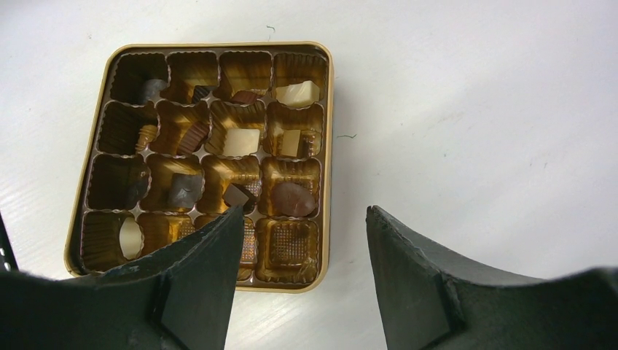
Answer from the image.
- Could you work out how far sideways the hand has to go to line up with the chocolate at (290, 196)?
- left by 1.1cm
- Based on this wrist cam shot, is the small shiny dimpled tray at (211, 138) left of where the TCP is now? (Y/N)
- Y
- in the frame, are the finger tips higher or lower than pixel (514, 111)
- lower
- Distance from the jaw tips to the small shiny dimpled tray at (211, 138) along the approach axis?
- 8.9cm
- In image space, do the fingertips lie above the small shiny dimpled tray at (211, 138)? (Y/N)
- N
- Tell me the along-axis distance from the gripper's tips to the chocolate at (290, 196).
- 6.0cm
